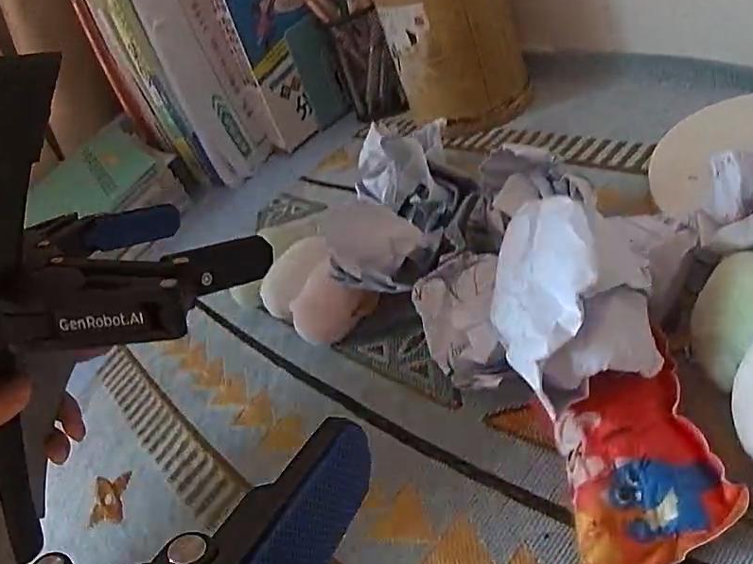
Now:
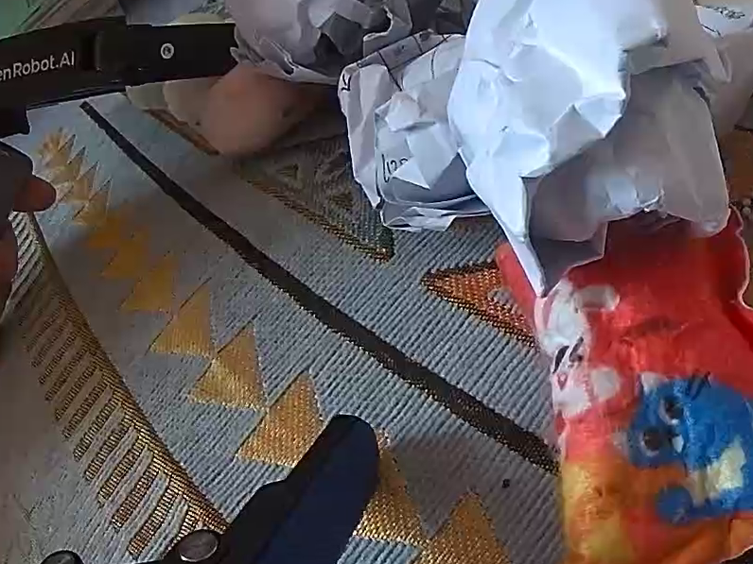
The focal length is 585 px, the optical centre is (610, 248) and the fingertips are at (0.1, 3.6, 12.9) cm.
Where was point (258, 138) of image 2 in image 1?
[343, 327]
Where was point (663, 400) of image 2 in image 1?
[628, 471]
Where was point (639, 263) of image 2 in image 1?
[613, 396]
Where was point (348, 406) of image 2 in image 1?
[442, 500]
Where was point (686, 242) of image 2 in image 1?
[641, 380]
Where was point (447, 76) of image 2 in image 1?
[486, 292]
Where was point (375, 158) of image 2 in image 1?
[445, 345]
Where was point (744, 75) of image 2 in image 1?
[667, 266]
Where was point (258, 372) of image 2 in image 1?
[378, 487]
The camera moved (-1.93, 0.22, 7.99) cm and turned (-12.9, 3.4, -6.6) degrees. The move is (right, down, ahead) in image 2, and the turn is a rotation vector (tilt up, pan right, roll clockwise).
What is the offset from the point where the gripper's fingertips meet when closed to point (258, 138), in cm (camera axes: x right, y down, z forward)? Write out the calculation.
Match in image 1: (343, 327)
Lens distortion: too large to triangulate
Depth by eye ≈ 16.8 cm
Right of the camera ≈ -11.8 cm
Down from the camera ≈ -3.7 cm
From the fingertips = (right, down, depth) − fingertips = (-11.8, -3.7, 16.8) − (0.1, 3.6, 12.9) = (-11.9, -7.3, 3.9) cm
If I closed now, would that point be between the fingertips? no
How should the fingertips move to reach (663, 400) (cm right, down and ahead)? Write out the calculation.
Match in image 1: (628, 471)
Lens distortion: small
Corrected for the turn = (628, 471) rotated by (12.9, -3.4, 6.6) degrees = (576, 329)
Parallax in x = 576 − 663 = -87 px
Pixels from centre = 576 − 610 = -34 px
Depth = (focal length × move right − pixels from centre × move ahead) / parallax = (585 × (-1.93) − (-34) × 7.99) / (-87) = (-1129.05 − (-271.66)) / (-87) = -857.39 / (-87) = 9.9 cm
Right of the camera = (x − centre x) × depth / focal length = (663 − 610) × 9.9 / 585 = 0.9 cm
Down from the camera = (y − centre y) × depth / focal length = (400 − 248) × 9.9 / 585 = 2.6 cm
From the fingertips = (right, down, depth) − fingertips = (0.9, 2.6, 9.9) − (0.1, 3.6, 12.9) = (0.8, -1.0, -3.0) cm
If I closed now, would that point be between the fingertips? maybe
